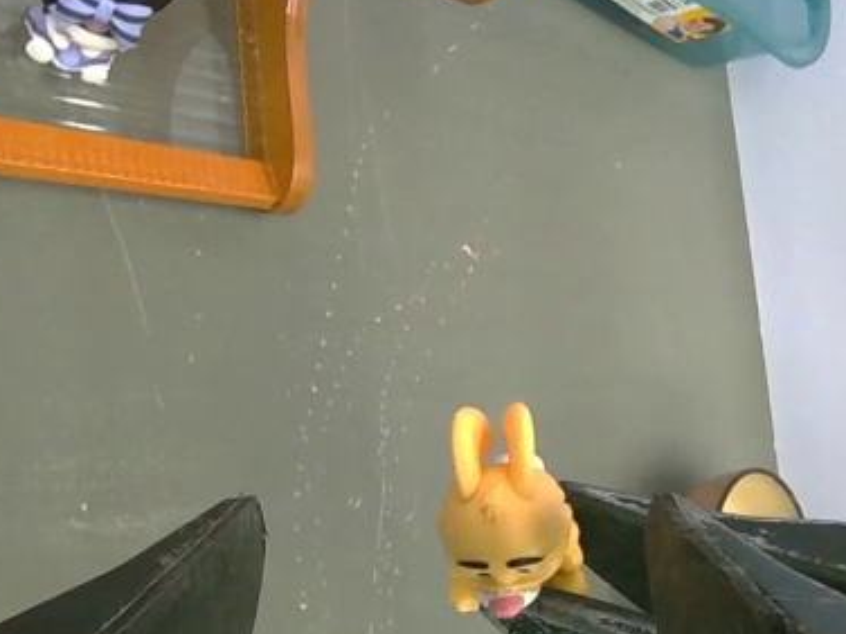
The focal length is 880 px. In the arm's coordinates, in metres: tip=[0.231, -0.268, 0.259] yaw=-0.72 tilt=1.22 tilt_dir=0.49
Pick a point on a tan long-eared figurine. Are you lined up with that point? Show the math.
Tan long-eared figurine: at (507, 520)
Where the gripper would land if lowered vertically: (451, 516)
Error right in the picture ≈ 0.007 m
Error up in the picture ≈ 0.000 m
Picture right, in the arm's axes = (cos(yaw), sin(yaw)) = (cos(-0.72), sin(-0.72)) = (0.752, -0.659)
Picture up, in the arm's axes = (-sin(yaw), cos(yaw)) = (0.659, 0.752)
Move = error right * picture right + error up * picture up = 0.007 * (0.752, -0.659) + 0.000 * (0.659, 0.752) = (0.005, -0.005) m
Target = tip + move = (0.231, -0.268) + (0.005, -0.005) = (0.236, -0.273) m
Distance to move = sqrt(0.005^2 + (-0.005)^2) = 0.007 m
Lined up (within 0.02 m)? 0.007 < 0.02, so yes
